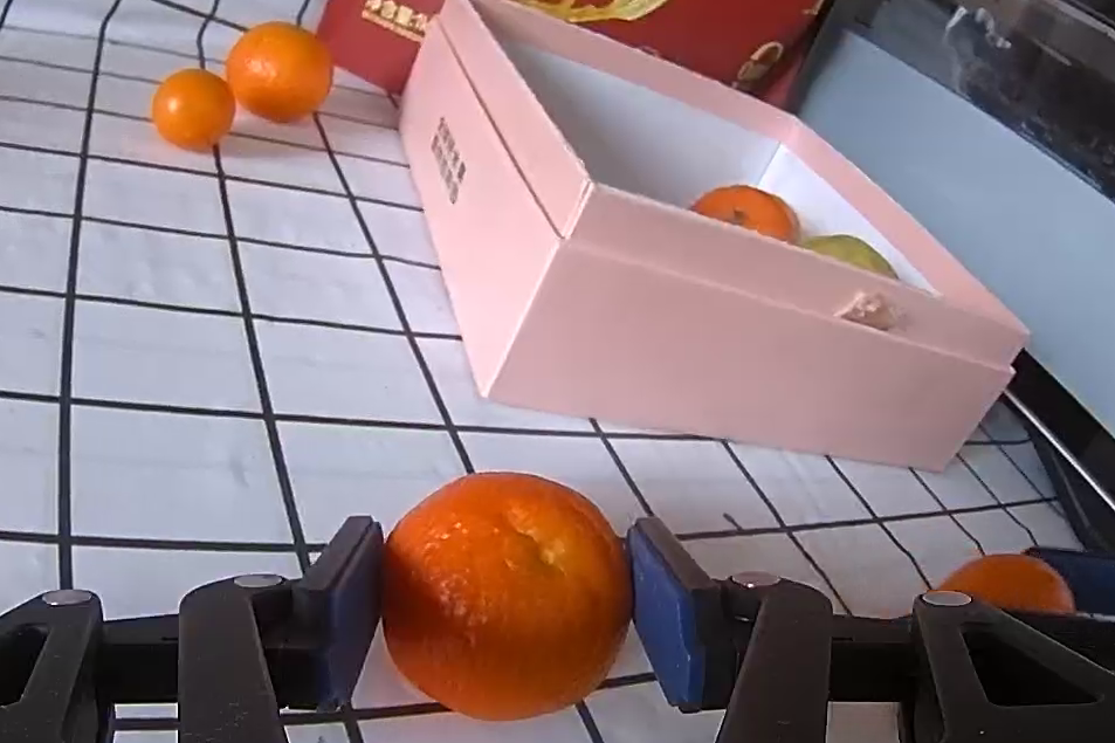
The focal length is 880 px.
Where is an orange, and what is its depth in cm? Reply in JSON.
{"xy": [506, 586], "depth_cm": 12.4}
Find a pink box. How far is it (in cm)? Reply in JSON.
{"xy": [557, 149], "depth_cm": 22.0}
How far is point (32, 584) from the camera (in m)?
0.135
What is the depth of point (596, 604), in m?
0.128
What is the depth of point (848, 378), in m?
0.264
